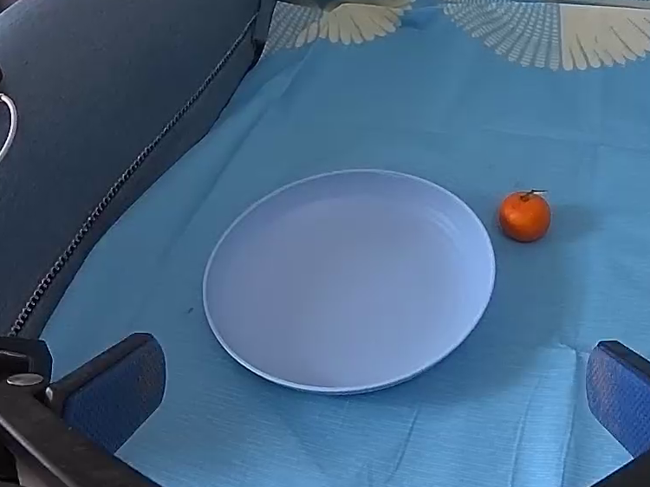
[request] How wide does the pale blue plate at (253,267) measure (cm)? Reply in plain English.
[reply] About 19.6 cm.
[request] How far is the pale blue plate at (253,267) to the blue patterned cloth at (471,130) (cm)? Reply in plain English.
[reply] Just about 22.8 cm.
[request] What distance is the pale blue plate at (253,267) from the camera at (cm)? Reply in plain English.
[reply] Roughly 45.7 cm.
